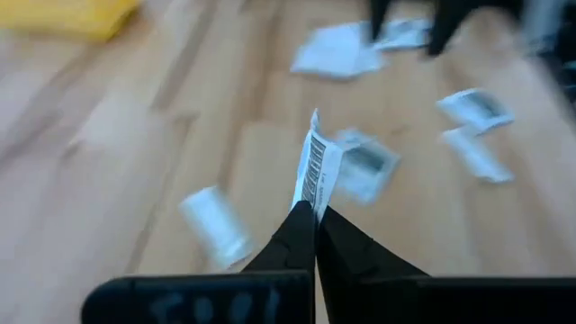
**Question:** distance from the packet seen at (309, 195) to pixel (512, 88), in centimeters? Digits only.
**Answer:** 32.6

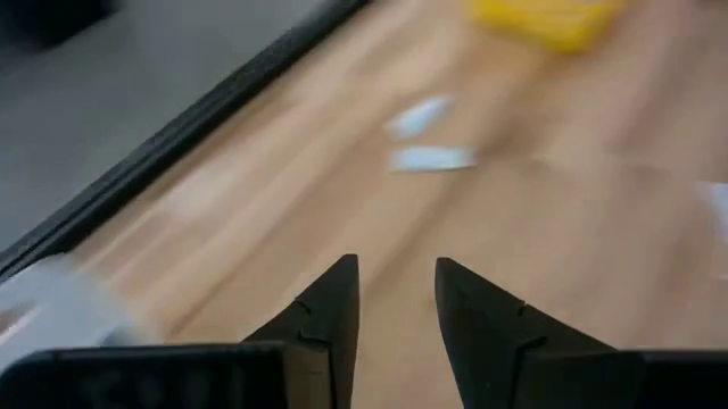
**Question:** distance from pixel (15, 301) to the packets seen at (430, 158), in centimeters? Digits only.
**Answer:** 31.1

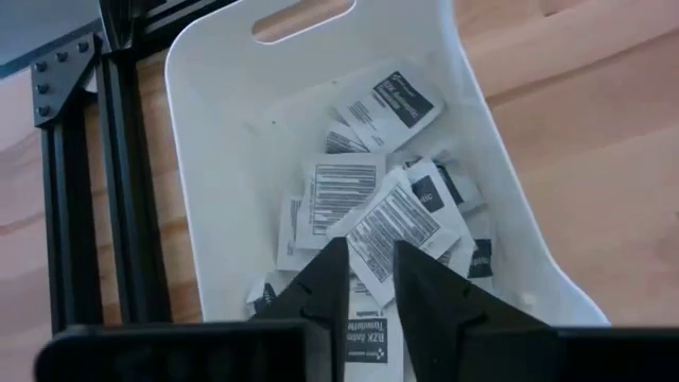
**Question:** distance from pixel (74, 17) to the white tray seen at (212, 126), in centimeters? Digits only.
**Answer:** 22.6

